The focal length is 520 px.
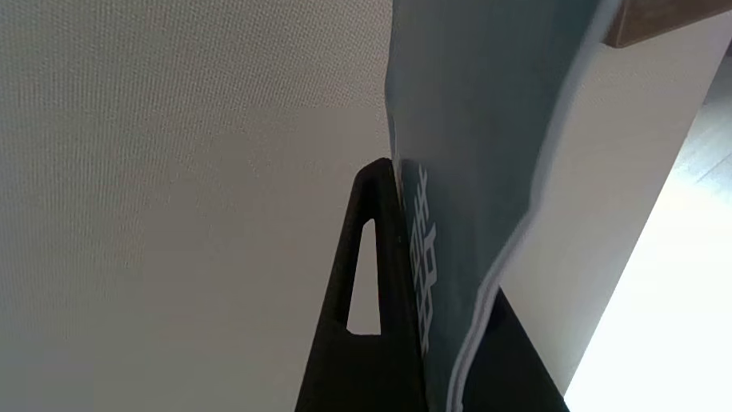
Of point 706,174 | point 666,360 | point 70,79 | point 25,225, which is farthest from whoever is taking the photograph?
point 706,174

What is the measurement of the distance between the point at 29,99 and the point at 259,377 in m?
0.253

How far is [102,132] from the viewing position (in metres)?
0.179

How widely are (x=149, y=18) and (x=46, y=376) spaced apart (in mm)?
212

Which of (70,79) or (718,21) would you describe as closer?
(70,79)

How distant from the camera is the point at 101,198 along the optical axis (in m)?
0.199

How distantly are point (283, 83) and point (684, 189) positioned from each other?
1.208 meters

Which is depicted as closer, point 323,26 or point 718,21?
point 323,26

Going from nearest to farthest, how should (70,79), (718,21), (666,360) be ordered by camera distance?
(70,79), (718,21), (666,360)

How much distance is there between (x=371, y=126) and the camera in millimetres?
227

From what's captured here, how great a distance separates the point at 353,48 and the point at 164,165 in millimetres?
86

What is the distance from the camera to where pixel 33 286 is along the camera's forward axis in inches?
8.60

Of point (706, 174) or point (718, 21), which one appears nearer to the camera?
point (718, 21)

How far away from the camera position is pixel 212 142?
200 millimetres

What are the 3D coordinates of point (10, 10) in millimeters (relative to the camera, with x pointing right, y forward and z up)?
(-99, 140, 55)

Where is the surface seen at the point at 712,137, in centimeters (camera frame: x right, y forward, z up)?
(79.9, 121.2, 15.9)

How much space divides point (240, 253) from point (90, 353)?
0.327 ft

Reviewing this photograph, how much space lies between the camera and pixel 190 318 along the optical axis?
0.919ft

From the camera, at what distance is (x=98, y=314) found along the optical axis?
0.249 m

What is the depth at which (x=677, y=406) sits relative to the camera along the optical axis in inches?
36.54

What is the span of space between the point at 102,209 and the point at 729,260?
1197 mm

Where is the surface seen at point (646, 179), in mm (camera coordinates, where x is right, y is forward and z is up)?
(197, 370, 19)

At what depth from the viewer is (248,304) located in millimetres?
290
